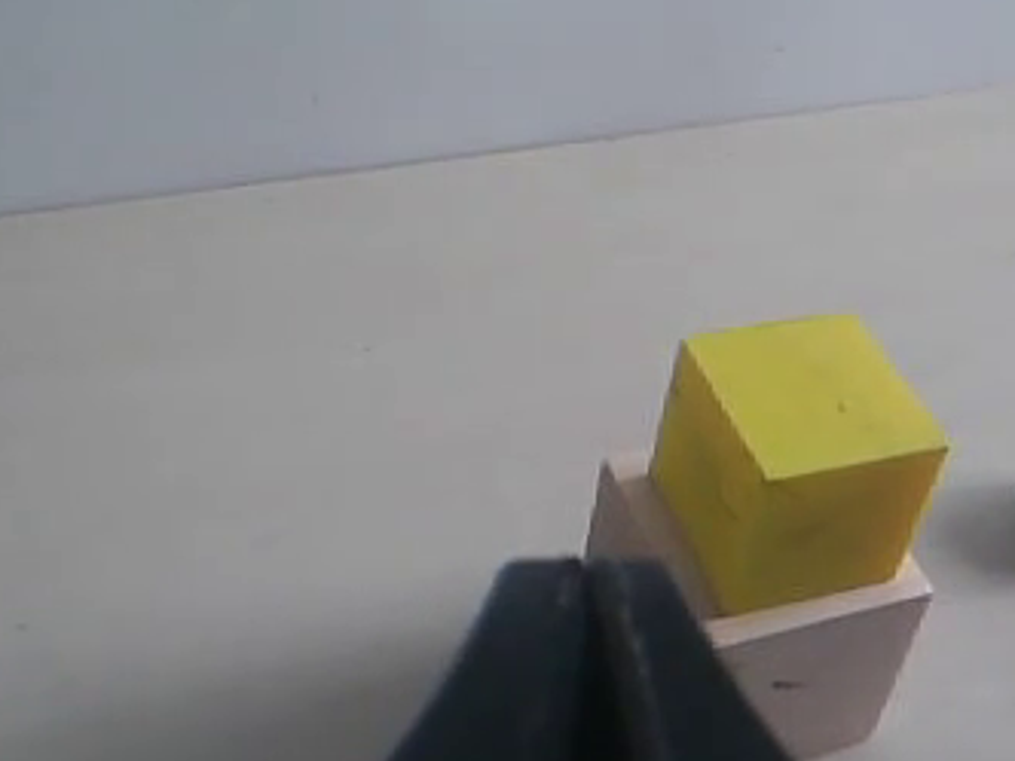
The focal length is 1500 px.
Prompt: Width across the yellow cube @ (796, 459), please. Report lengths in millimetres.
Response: 90 millimetres.

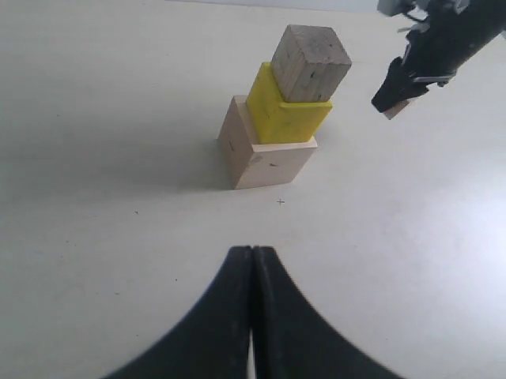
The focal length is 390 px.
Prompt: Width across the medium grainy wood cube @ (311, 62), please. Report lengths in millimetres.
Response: 76 millimetres.

